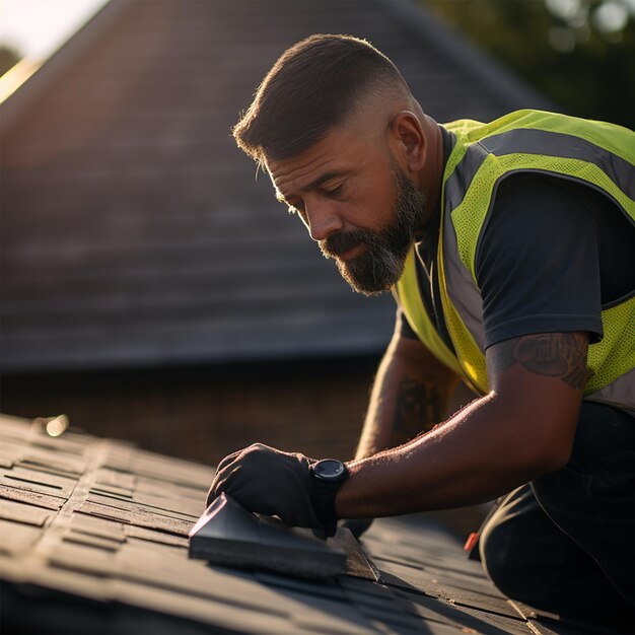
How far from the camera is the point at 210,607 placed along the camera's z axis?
137cm

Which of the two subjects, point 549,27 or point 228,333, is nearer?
point 228,333

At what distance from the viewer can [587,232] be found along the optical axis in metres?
2.11

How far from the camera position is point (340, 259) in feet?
8.68

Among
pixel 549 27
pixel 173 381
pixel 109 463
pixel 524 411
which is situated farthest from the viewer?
pixel 549 27

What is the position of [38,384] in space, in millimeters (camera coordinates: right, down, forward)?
(-2529, 610, 8016)

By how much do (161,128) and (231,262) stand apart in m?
1.65

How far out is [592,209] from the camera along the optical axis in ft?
7.16

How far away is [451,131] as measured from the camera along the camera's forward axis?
2.70 meters

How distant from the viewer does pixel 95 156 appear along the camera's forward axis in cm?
884

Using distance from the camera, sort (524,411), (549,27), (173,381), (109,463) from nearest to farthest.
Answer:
(524,411) → (109,463) → (173,381) → (549,27)

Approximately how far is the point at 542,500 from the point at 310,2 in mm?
8639

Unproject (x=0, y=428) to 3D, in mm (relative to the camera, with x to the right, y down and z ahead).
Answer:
(-1430, 501, 3996)

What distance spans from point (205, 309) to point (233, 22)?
3406mm

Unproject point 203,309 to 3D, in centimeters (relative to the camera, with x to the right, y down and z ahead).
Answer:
(-108, -7, 836)

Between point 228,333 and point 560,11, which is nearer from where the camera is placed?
point 228,333

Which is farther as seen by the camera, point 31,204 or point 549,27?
point 549,27

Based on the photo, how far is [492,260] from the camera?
2.10m

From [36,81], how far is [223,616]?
8.57 meters

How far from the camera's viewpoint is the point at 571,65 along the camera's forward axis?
28.7m

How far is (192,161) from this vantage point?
29.3 ft

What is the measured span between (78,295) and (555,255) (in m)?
6.93

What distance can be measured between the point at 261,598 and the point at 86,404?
6.96 metres
